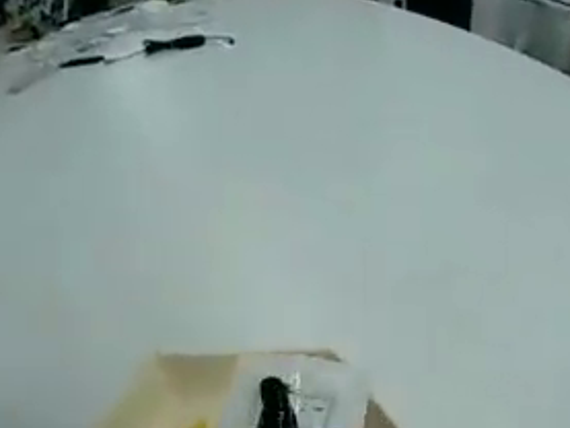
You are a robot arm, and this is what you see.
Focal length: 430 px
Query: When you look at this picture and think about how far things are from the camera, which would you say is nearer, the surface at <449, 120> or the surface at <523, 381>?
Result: the surface at <523, 381>
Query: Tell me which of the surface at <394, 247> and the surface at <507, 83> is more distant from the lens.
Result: the surface at <507, 83>
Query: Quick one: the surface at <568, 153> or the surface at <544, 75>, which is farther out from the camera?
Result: the surface at <544, 75>
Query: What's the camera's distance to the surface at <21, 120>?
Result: around 69.2 cm
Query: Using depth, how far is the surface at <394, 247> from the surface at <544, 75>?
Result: around 68.2 cm
